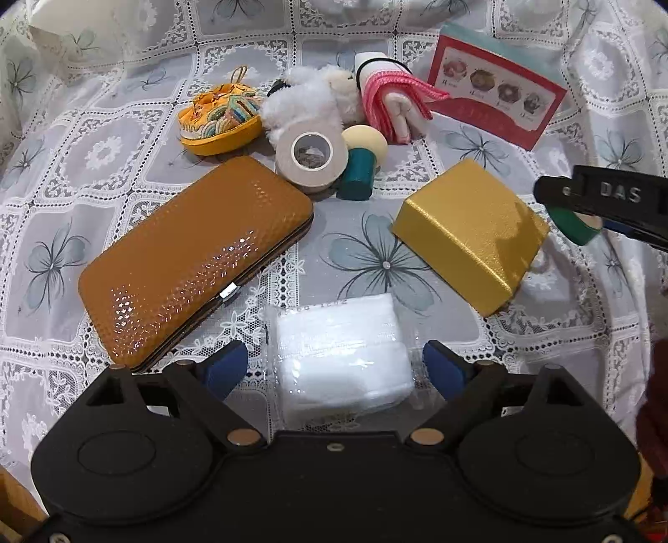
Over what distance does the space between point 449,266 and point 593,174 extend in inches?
4.06

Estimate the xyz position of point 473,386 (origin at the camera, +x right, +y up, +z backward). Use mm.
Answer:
(40, -33, -80)

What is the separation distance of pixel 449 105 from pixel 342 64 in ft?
0.46

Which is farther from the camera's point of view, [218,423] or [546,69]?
[546,69]

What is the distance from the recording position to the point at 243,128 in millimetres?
199

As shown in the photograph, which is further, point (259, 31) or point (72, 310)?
point (259, 31)

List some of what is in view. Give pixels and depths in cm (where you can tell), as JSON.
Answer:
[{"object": "pink-edged folded cloth", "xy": [390, 100], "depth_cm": 21.1}, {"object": "lace cloth", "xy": [125, 125]}, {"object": "white wrapped pack", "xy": [340, 355], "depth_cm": 13.2}, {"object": "white plush toy", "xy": [311, 102], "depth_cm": 21.5}, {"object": "gold box", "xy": [470, 234], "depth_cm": 17.1}, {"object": "little orange pouch", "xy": [219, 121], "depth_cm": 19.2}]

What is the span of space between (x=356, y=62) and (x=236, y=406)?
270mm

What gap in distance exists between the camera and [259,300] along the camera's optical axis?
17.0cm

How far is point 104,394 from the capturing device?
0.229 feet

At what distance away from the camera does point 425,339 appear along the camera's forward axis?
164 millimetres

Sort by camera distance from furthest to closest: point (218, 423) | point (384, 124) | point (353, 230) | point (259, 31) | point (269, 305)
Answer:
point (259, 31) → point (384, 124) → point (353, 230) → point (269, 305) → point (218, 423)

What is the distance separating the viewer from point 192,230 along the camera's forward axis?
0.549 ft

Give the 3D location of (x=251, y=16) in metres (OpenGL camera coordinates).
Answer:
(-0.098, 0.293, -0.257)

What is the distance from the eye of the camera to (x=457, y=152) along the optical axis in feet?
0.86

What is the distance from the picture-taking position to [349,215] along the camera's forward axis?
0.21 metres

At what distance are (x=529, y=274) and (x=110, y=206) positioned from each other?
1.054ft

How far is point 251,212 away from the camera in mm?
178
